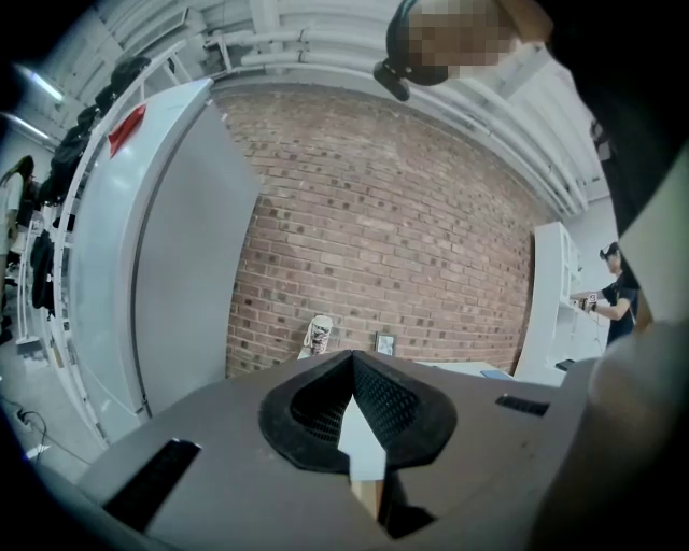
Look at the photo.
Measured from the camera, the spot at pixel column 308, row 324 is 76.7 centimetres away.
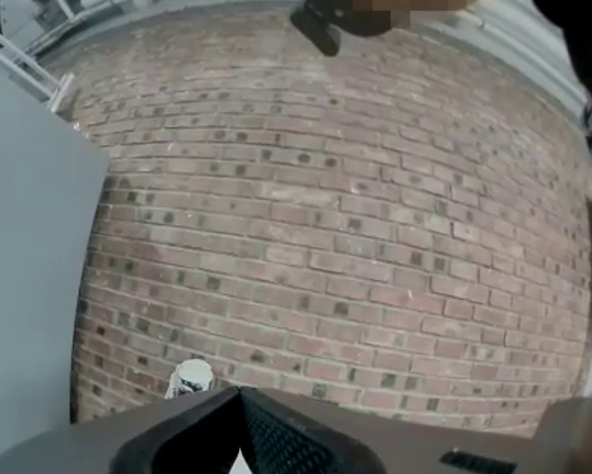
Measured from the camera, the spot at pixel column 159, row 359 is 52.5 centimetres away.
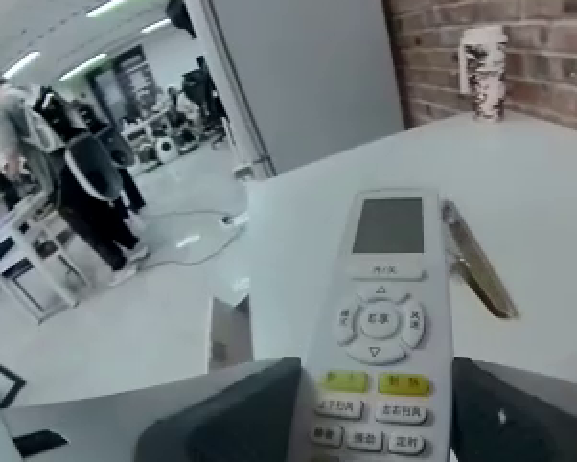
Measured from the camera, the spot at pixel column 507, row 361 is 15.6 centimetres away.
